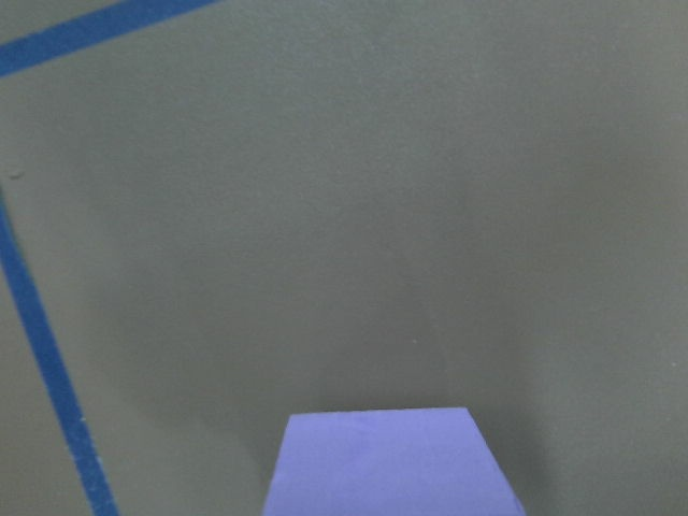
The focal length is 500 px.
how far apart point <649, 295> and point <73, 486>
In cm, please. 22.1 centimetres.
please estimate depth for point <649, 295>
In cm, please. 17.0 centimetres.
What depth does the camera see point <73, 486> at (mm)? 187 millimetres.
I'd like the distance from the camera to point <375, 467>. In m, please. 0.125 metres.
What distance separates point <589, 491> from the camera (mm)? 179 millimetres.
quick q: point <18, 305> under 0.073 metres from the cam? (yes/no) No.
